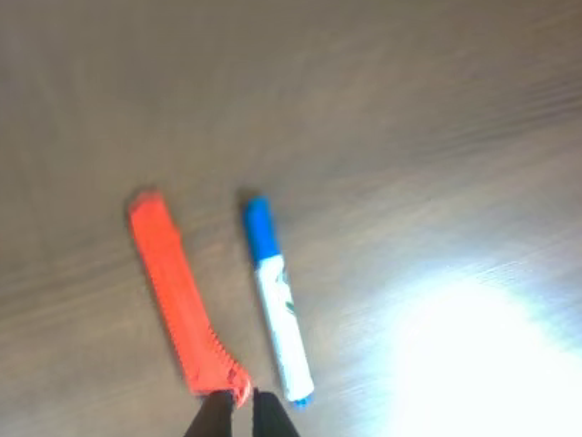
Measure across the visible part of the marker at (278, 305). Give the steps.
Real span ≈ 14.0 cm
Opposite edges: (253, 199), (302, 406)
Apparent span = sqrt((302 - 253)^2 + (406 - 199)^2) = 213 px
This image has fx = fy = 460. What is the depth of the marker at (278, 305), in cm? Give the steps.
Distance = focal length * real span / apparent span = 460 * 14.0 / 213 = 30.2 cm
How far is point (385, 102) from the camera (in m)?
0.290
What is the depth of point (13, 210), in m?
0.289
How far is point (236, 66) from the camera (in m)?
0.284
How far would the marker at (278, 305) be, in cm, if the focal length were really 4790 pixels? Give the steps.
Distance = focal length * real span / apparent span = 4790 * 14.0 / 213 = 314.8 cm
